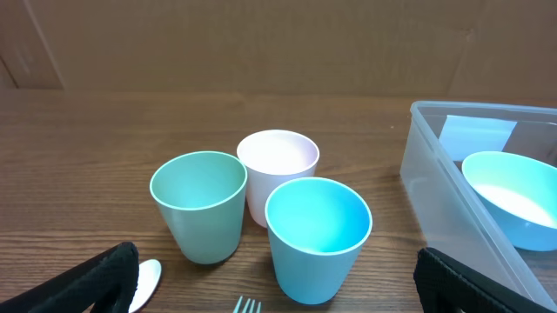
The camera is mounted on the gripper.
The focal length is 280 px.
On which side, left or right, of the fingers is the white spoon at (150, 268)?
My answer: left.
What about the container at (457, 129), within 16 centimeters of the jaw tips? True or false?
false
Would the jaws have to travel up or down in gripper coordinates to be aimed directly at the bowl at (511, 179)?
For pointing at the bowl at (511, 179), the required vertical shift in the gripper frame is down.
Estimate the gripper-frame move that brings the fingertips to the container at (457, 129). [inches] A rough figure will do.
The gripper should go 8 inches right, 2 inches down and 10 inches forward.
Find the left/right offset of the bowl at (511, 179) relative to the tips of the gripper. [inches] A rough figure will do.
It comes to 11 inches right.
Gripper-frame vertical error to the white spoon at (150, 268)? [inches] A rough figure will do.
The gripper should go 5 inches down.
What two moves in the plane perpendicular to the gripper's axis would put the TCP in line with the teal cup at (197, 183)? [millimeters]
Aligning the claw with the teal cup at (197, 183) in the tool frame takes 79 millimeters left and 71 millimeters down.
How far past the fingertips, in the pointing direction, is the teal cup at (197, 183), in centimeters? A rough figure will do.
Around 17 centimeters forward.
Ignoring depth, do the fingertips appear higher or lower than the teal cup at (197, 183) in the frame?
The fingertips are lower in the frame.
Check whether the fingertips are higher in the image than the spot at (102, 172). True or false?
False.
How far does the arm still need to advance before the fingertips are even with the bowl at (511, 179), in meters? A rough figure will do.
Roughly 0.22 meters.
